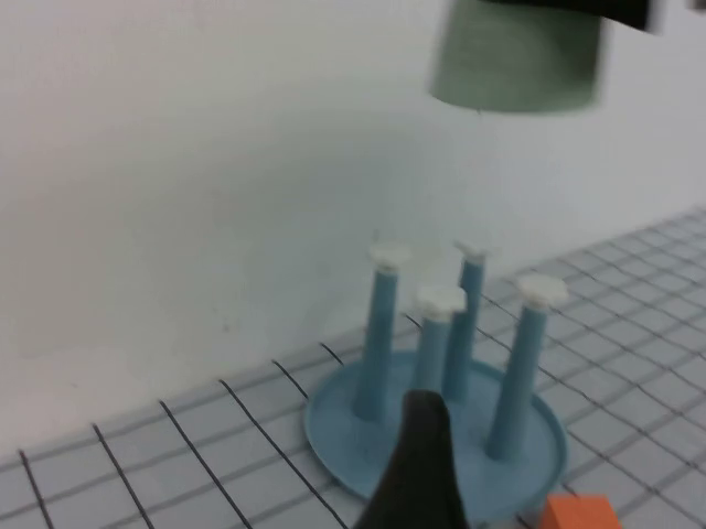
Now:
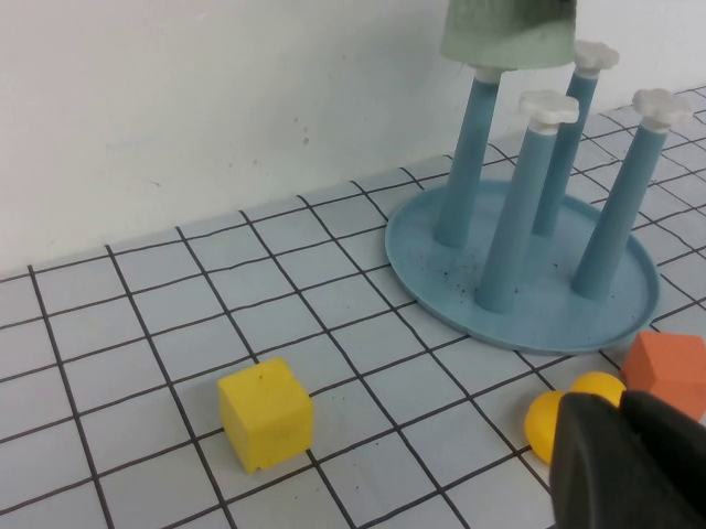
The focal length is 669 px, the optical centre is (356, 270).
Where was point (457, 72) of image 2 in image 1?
[363, 255]
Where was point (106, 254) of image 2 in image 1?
[19, 460]
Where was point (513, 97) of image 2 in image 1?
[419, 272]
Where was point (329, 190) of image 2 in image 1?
[250, 372]
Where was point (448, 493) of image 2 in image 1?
out of view
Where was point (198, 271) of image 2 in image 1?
[114, 471]
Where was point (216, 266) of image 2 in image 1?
[133, 463]
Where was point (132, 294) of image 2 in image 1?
[45, 505]
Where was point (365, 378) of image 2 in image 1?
out of view
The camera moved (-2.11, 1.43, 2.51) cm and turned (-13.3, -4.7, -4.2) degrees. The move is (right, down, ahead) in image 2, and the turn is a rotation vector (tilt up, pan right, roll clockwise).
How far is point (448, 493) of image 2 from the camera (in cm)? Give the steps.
Match in image 1: out of view, so can't triangulate
Depth ~ 34.4 cm
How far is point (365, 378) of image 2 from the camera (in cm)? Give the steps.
Match in image 1: out of view, so can't triangulate
Depth ~ 40.1 cm
